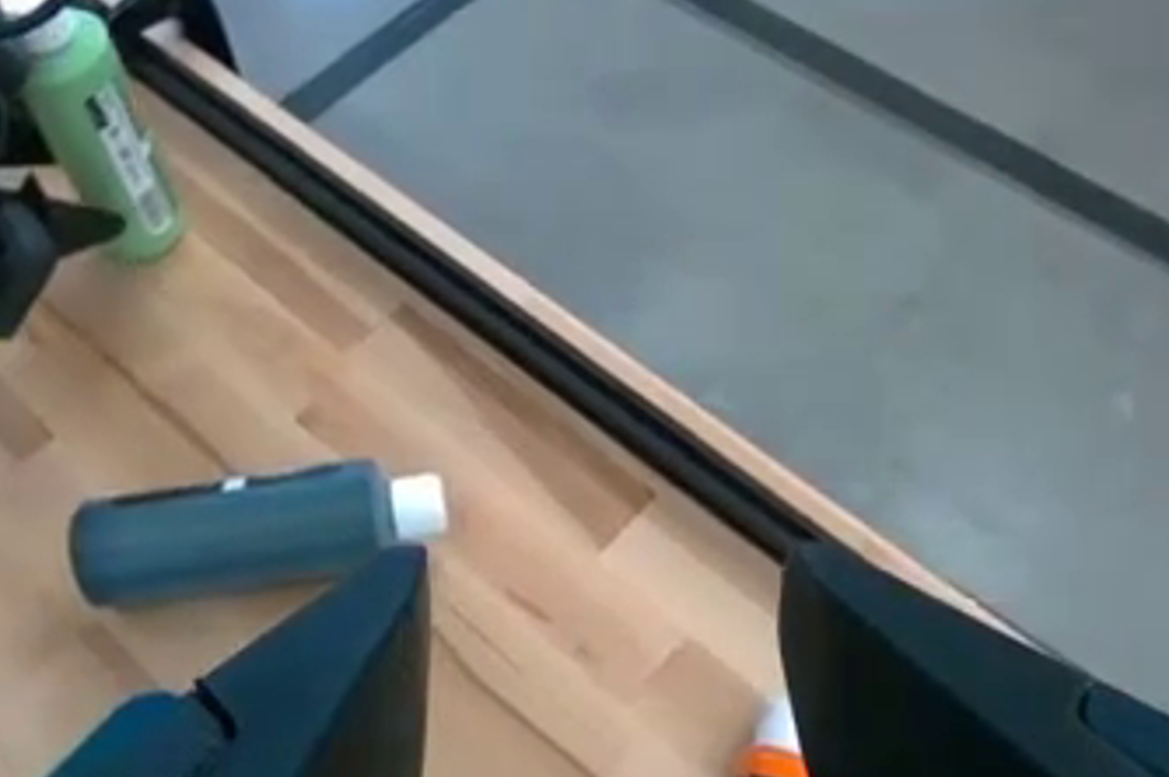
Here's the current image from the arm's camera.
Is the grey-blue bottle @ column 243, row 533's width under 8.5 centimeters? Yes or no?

Yes.

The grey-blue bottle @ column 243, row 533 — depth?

The grey-blue bottle @ column 243, row 533 sits about 49.3 centimeters away.

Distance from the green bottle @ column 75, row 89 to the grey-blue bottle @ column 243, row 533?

23.1 centimeters or so.

